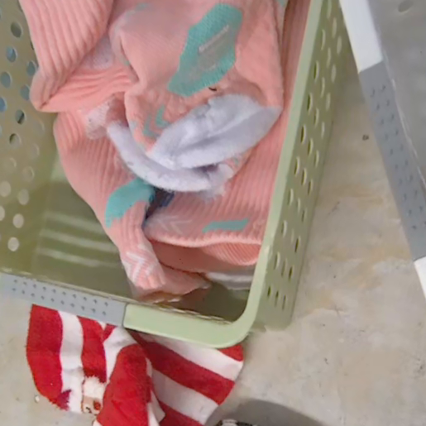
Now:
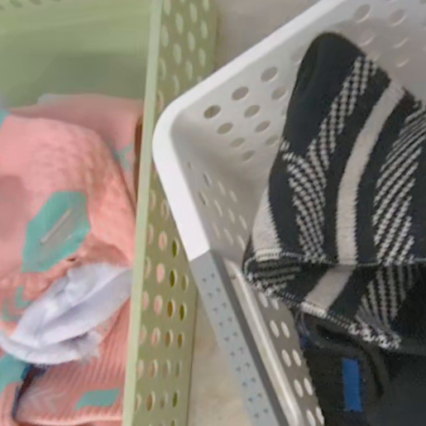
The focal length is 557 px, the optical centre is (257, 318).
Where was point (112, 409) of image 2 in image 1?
[242, 234]
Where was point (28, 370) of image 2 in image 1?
[156, 195]
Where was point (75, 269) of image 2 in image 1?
[217, 98]
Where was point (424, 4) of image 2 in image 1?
out of view
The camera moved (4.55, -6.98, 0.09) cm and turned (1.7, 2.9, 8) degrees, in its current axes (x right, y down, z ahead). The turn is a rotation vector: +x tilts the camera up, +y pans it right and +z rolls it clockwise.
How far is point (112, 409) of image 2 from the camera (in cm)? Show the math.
Match in image 1: (242, 234)
Lens distortion: small, but non-square pixels can throw off triangulation
Estimated depth ≈ 27.3 cm
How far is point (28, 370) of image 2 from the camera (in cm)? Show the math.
Match in image 1: (156, 195)
Lens distortion: small, but non-square pixels can throw off triangulation
Estimated depth ≈ 30.5 cm
